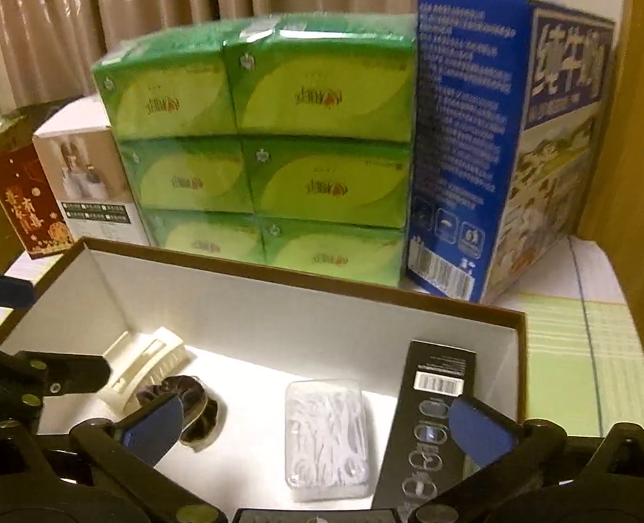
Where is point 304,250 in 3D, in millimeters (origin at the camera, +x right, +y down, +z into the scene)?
(-15, -10, 348)

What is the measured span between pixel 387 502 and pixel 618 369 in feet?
0.86

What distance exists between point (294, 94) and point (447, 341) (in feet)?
0.60

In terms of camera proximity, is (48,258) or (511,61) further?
(48,258)

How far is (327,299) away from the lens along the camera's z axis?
0.24 metres

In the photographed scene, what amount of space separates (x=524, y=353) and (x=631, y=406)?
7.31 inches

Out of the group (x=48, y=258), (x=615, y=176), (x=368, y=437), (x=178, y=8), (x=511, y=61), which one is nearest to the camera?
(x=511, y=61)

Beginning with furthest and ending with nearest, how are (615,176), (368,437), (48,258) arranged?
(48,258)
(615,176)
(368,437)

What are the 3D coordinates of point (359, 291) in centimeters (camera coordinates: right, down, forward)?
(2.1, 1.6, 22.7)

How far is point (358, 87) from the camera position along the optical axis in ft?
0.80

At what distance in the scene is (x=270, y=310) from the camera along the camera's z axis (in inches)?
10.29

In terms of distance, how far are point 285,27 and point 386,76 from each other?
7.6cm

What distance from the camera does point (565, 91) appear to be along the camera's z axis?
24.7cm

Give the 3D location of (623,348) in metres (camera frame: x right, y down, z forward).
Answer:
(0.282, 0.075, 0.297)

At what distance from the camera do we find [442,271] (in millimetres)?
340

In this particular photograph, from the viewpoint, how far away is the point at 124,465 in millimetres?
64

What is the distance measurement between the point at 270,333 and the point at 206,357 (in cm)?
7.8

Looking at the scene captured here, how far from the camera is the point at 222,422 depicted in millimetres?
277

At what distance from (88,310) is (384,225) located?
9.72 inches

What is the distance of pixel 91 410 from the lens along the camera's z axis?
28.1 cm

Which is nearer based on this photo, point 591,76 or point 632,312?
point 591,76

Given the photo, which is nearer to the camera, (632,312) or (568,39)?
(568,39)

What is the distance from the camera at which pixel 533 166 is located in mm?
267
